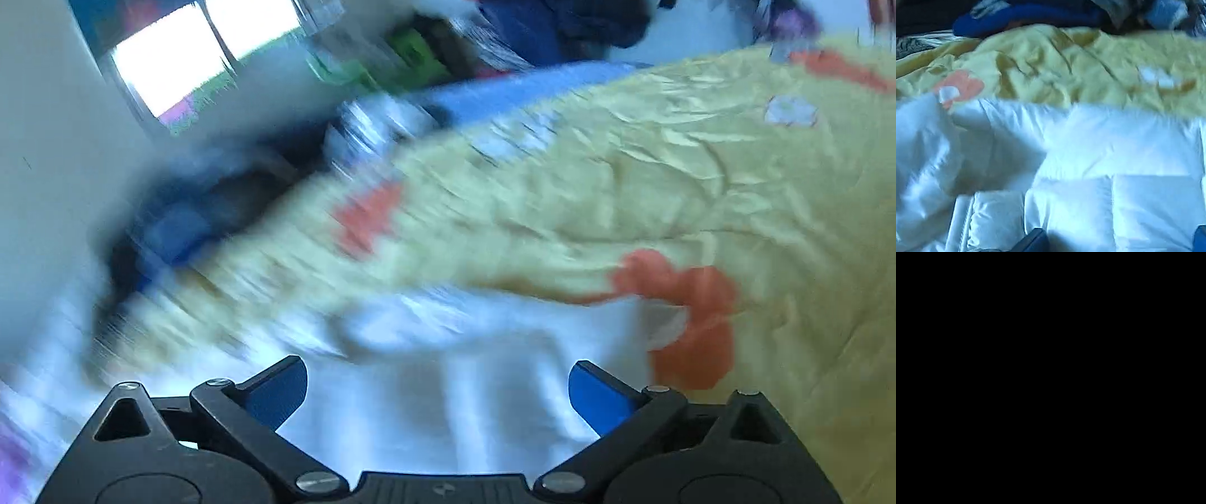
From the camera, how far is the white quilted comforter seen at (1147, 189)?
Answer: I'd say 161 millimetres.
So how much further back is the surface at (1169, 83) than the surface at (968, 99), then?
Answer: Depth difference is 50 millimetres.
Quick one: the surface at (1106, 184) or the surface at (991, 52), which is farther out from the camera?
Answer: The surface at (991, 52) is more distant.
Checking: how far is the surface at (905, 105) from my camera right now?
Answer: Roughly 193 millimetres.
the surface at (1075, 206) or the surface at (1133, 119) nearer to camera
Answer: The closer one is the surface at (1075, 206).
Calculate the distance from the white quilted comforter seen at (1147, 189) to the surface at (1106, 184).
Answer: Approximately 21 millimetres.
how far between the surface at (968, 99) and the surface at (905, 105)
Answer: Around 119 millimetres, point to point.
